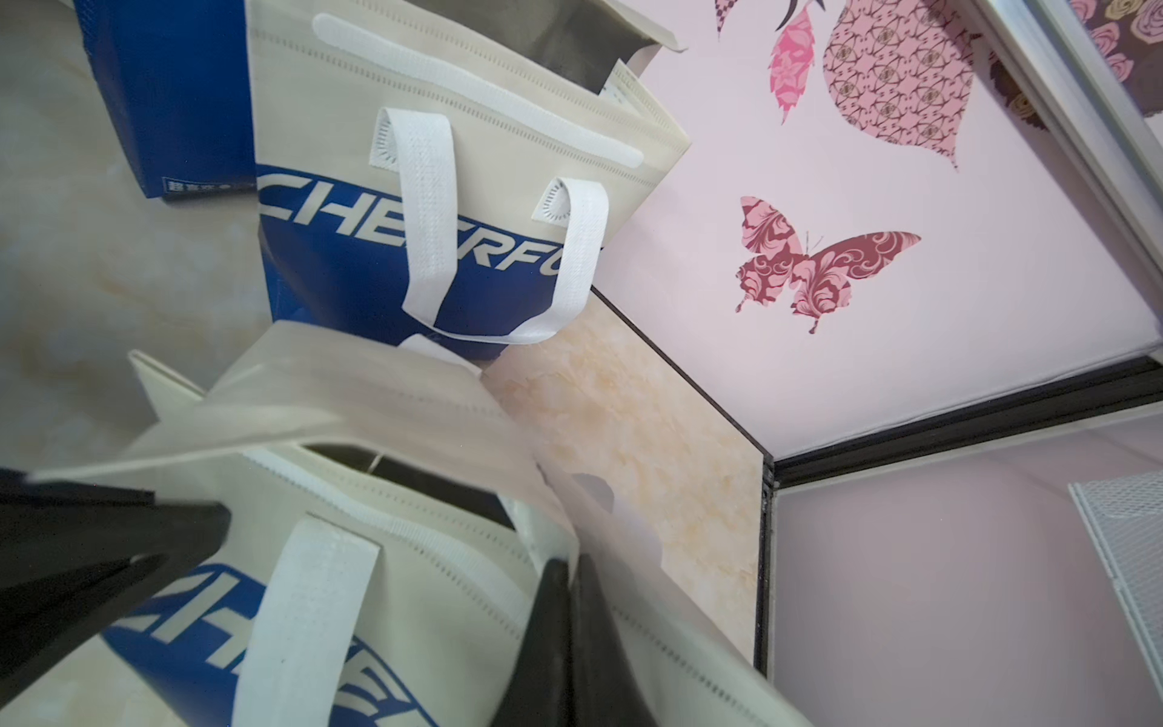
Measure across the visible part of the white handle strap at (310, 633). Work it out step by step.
Real size ~ 3.0 cm
Opposite edges: (255, 617), (349, 644)
Apparent size = sqrt((349 - 255)**2 + (644 - 617)**2) = 98 px
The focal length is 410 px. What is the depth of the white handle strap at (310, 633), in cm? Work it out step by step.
Distance = focal length * real size / apparent size = 410 * 3.0 / 98 = 12.6 cm
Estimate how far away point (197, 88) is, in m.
0.258
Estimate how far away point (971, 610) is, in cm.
40.5
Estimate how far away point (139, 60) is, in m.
0.236
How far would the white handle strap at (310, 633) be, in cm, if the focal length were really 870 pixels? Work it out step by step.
Distance = focal length * real size / apparent size = 870 * 3.0 / 98 = 26.6 cm
